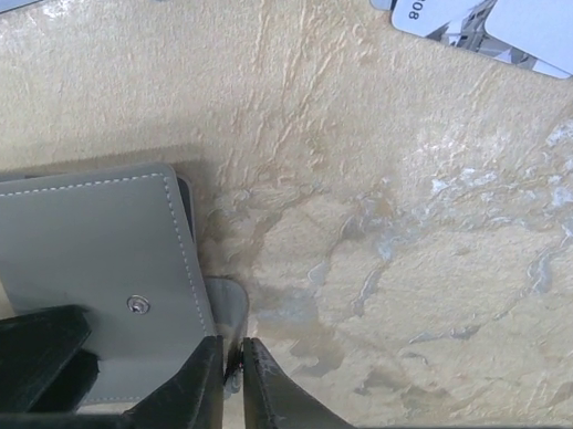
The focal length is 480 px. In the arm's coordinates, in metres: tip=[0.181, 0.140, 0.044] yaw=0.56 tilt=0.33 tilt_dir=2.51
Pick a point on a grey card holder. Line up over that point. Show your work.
Grey card holder: at (85, 233)
Spot straight below the gripper: (248, 286)
Offset right in the image ≈ -0.055 m
Offset up in the image ≈ 0.025 m
Image right, in the arm's axes = (cos(yaw), sin(yaw)) = (cos(0.56), sin(0.56)) = (0.847, 0.531)
Image up, in the arm's axes = (-sin(yaw), cos(yaw)) = (-0.531, 0.847)
Move = offset right * image right + offset up * image up = -0.055 * (0.847, 0.531) + 0.025 * (-0.531, 0.847) = (-0.060, -0.008) m
Target = tip + move = (0.181, 0.140) + (-0.060, -0.008) = (0.121, 0.132) m
Distance to move = sqrt((-0.060)^2 + (-0.008)^2) = 0.061 m
Lined up to begin with (within 0.02 m)? 0.061 >= 0.02, so no
